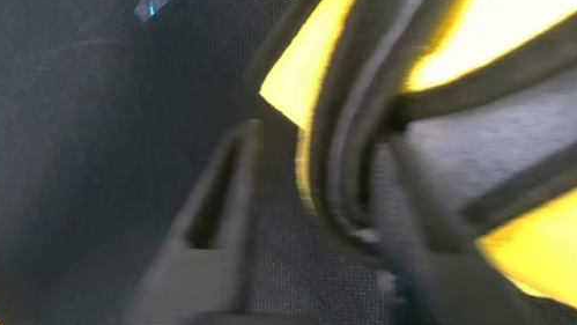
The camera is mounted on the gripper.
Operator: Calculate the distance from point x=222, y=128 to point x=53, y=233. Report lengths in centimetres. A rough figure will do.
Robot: 13 centimetres
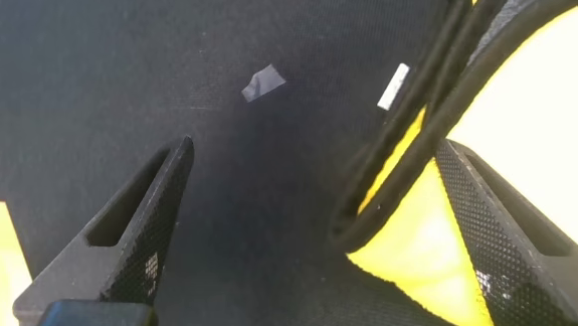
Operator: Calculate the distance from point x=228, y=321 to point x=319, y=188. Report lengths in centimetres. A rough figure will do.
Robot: 9 centimetres
